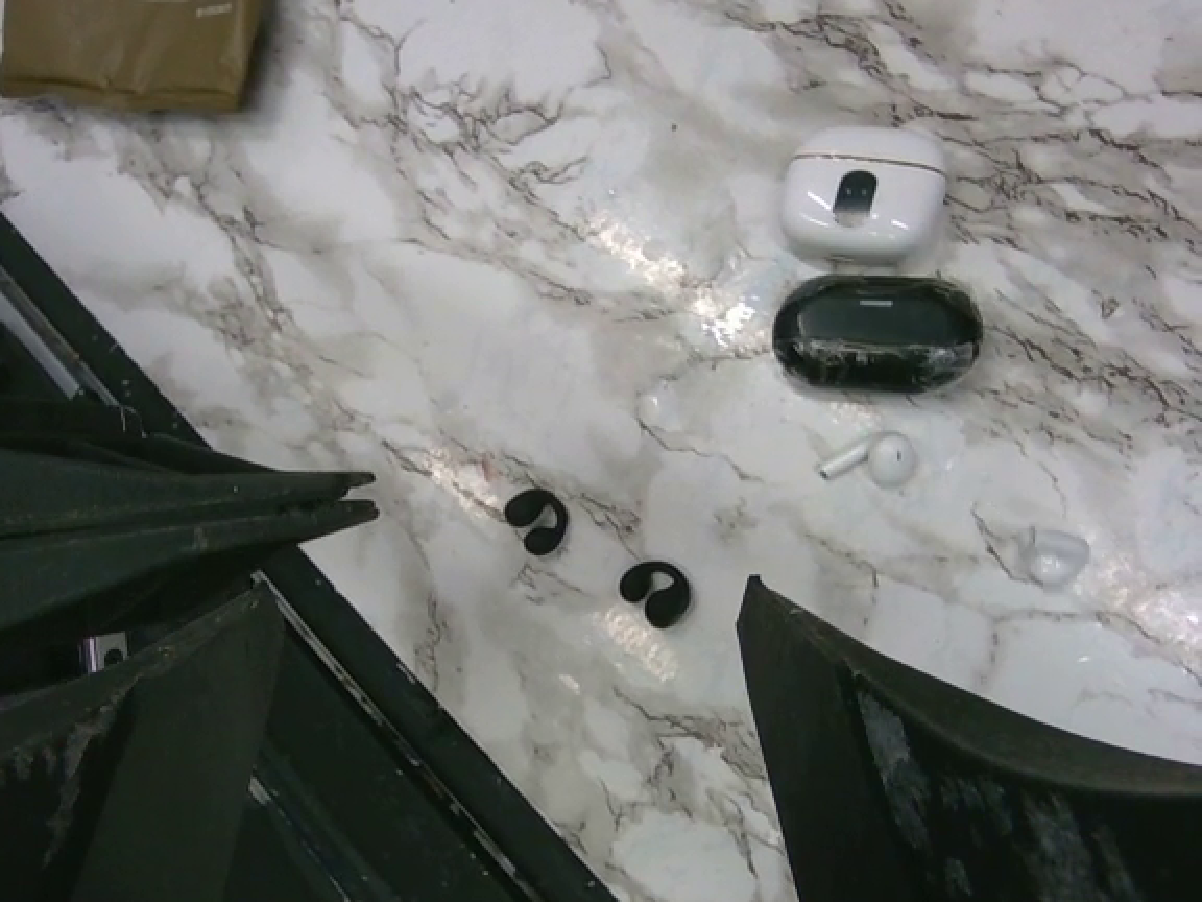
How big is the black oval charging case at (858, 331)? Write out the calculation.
Physical size ≈ 6.5 cm
Endpoints: (776, 326), (980, 339)
Apparent size = √((980 − 776)² + (339 − 326)²) = 204 px
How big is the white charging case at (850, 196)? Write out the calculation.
Physical size ≈ 5.2 cm
Endpoints: (783, 196), (944, 196)
Apparent size = 944 − 783 = 161 px
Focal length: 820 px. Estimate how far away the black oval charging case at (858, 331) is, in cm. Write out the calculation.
Depth = focal length × physical size / apparent size = 820 × 6.5 / 204 = 26.1 cm
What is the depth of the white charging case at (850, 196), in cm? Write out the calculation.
Depth = focal length × physical size / apparent size = 820 × 5.2 / 161 = 26.5 cm
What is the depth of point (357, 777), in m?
0.369
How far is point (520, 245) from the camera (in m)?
0.352
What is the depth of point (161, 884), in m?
0.103
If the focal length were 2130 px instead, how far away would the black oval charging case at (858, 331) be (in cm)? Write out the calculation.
Depth = focal length × physical size / apparent size = 2130 × 6.5 / 204 = 67.9 cm
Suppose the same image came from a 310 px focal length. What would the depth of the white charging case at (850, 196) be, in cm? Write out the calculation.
Depth = focal length × physical size / apparent size = 310 × 5.2 / 161 = 10.0 cm
